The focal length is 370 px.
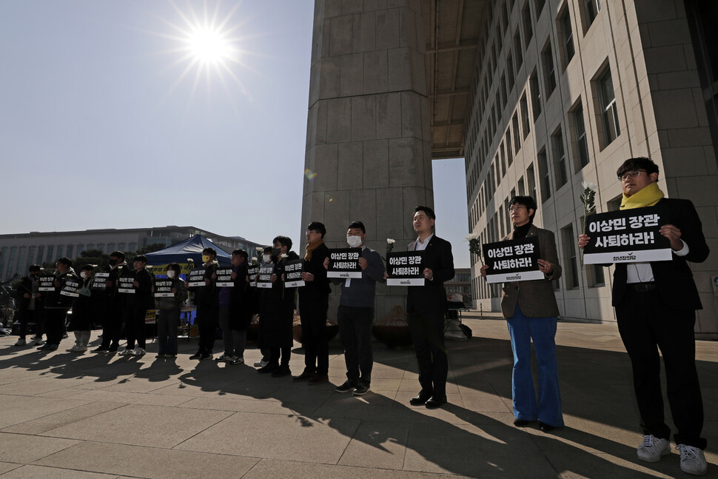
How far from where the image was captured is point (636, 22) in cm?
1167

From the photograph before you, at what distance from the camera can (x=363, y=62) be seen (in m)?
12.5

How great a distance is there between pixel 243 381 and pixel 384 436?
3.10m

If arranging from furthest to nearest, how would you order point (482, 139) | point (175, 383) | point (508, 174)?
point (482, 139)
point (508, 174)
point (175, 383)

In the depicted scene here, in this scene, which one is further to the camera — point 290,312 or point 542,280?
point 290,312

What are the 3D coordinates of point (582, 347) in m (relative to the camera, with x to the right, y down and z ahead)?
(5.14, 2.49, 8.64)

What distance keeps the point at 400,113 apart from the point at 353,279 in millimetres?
8044

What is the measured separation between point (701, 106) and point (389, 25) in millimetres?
9574

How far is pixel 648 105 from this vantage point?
1120cm

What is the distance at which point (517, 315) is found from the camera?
3.76 meters

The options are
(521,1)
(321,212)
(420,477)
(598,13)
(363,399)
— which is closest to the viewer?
(420,477)

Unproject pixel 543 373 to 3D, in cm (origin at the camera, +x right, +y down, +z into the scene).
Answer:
(173, 126, 351)

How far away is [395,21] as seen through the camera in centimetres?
1265

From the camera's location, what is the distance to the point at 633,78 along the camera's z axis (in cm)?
1187

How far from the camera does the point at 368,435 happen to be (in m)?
3.32

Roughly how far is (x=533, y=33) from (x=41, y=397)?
25.9 meters

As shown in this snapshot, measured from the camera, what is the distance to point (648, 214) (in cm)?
296

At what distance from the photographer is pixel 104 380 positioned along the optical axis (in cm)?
568

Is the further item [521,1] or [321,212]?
[521,1]

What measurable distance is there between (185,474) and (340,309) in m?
2.94

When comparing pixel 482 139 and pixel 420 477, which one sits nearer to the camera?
pixel 420 477

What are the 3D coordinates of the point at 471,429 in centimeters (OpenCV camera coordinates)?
(105, 177, 350)

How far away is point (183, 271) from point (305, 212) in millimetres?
6420
